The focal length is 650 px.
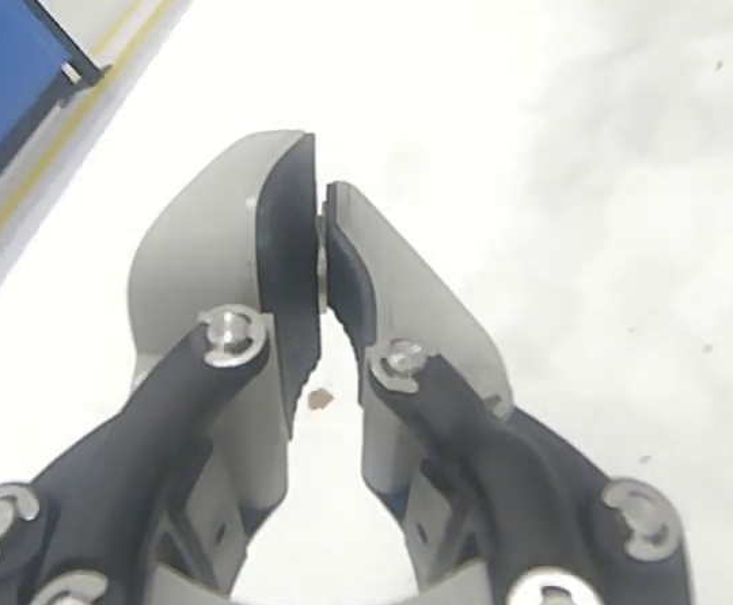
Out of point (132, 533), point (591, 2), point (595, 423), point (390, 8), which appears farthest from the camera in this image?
point (390, 8)

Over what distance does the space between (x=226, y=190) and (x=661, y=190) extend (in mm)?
251

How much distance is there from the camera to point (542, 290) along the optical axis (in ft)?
0.980

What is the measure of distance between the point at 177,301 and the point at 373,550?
0.634ft

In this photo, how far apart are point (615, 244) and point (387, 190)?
0.140m

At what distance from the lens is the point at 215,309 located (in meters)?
0.098

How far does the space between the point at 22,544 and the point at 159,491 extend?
0.050ft

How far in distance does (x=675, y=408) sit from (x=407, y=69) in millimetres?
298

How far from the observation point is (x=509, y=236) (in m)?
0.323

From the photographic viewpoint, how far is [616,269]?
0.286 meters

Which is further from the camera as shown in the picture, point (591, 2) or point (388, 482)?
point (591, 2)

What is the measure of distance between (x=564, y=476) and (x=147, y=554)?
4.9 cm

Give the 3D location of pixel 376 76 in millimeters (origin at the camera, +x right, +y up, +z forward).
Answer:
(8, 165, 459)

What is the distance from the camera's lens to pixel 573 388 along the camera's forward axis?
267 millimetres

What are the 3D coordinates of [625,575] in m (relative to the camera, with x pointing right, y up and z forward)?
(0.028, -0.029, 0.075)

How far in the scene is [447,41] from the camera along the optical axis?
1.460 feet

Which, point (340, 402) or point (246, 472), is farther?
point (340, 402)

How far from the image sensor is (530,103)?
1.210 ft

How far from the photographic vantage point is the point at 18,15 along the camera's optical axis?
7.316ft

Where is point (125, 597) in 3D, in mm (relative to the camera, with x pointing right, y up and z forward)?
(-23, -28, 66)

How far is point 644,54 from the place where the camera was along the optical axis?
350 millimetres

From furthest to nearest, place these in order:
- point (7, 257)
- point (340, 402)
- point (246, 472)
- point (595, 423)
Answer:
point (7, 257) → point (340, 402) → point (595, 423) → point (246, 472)

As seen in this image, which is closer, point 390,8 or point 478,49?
point 478,49
